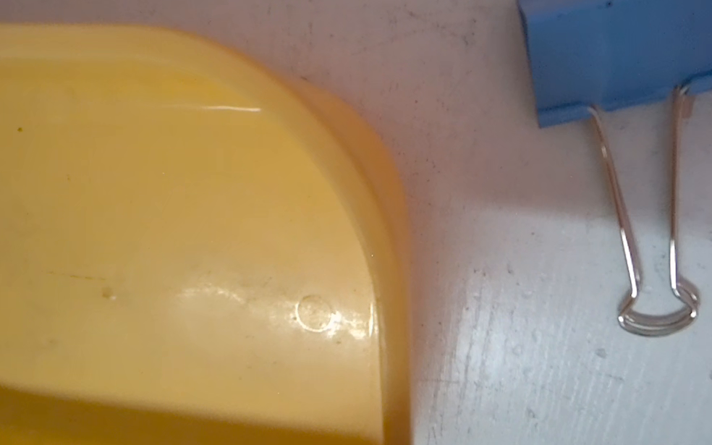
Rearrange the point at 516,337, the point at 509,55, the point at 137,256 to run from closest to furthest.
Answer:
the point at 509,55 → the point at 516,337 → the point at 137,256

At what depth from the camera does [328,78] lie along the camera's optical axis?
0.146m

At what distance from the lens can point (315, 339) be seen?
0.547 feet

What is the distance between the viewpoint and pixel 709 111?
0.386 ft

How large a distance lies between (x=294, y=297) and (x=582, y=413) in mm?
101

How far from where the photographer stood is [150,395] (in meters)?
0.194

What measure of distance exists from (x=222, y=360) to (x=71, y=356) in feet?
0.203

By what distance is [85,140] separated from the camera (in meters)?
0.166

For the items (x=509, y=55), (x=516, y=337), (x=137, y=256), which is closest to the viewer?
(x=509, y=55)

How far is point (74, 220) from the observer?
179 millimetres

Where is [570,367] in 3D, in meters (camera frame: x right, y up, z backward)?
(0.069, -0.044, -0.149)

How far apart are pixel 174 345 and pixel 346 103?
4.05 inches

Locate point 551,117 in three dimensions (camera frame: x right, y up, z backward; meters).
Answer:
(0.052, 0.026, -0.124)

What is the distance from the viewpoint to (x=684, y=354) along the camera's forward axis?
0.137m

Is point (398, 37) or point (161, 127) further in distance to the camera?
point (161, 127)

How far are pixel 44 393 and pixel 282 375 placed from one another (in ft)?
0.333

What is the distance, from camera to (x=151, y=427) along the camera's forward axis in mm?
198

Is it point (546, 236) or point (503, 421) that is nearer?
point (546, 236)

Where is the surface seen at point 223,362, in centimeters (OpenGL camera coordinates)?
(-4.5, -4.5, -18.0)

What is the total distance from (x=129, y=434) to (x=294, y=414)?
0.069 metres

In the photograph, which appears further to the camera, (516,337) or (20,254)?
(20,254)

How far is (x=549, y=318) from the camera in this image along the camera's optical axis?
0.146 metres

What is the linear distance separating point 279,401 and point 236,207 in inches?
2.64
